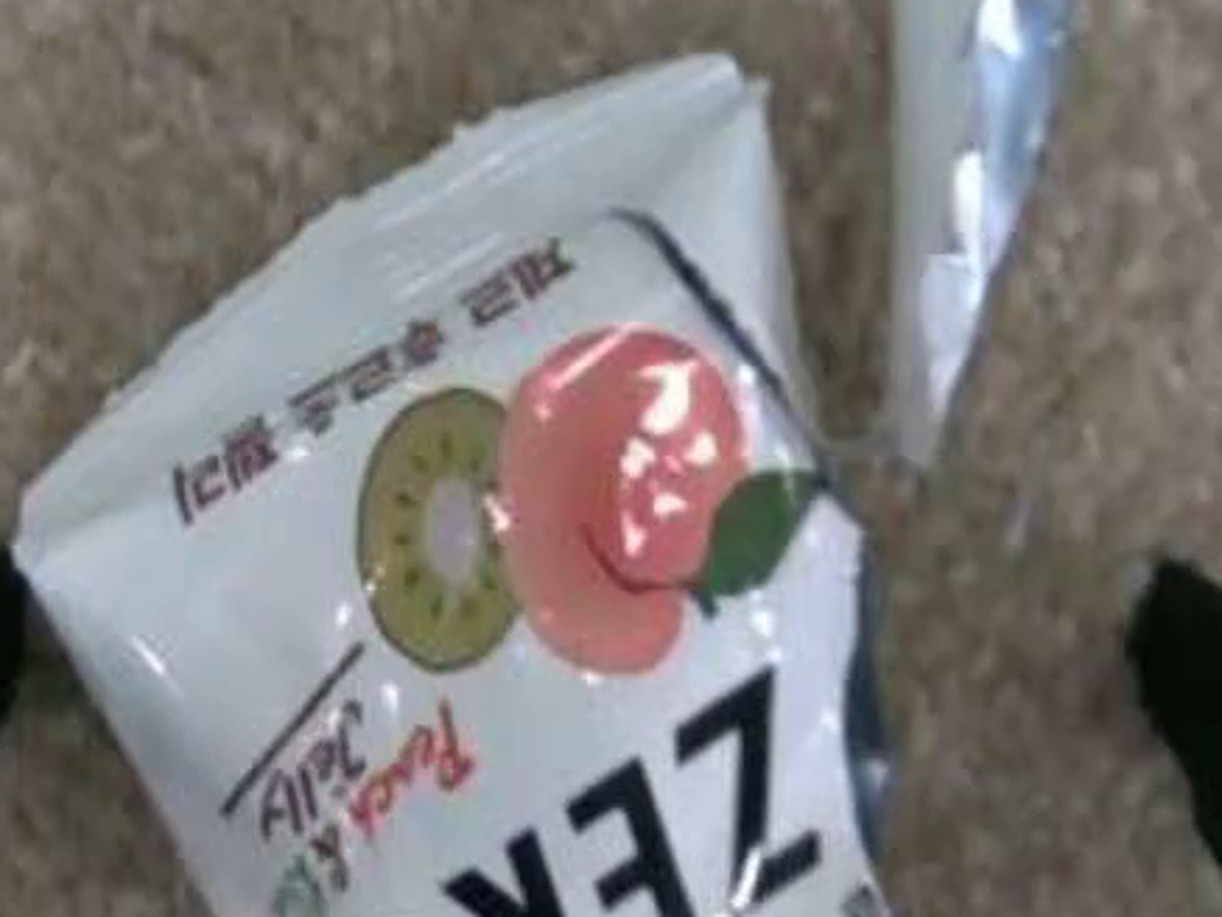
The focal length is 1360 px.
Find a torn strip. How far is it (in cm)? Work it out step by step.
Position in the image: (985, 51)
Edge pixels: (893, 54), (1062, 74)
Size in pixels = √((1062 - 893)² + (74 - 54)²) = 170 px
Real size ≈ 1.3 cm
Distance from the camera = focal length × real size / size in pixels = 1360 × 1.3 / 170 = 10.4 cm
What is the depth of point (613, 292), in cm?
10.5
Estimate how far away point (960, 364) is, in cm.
10.9
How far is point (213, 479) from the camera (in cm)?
10.8
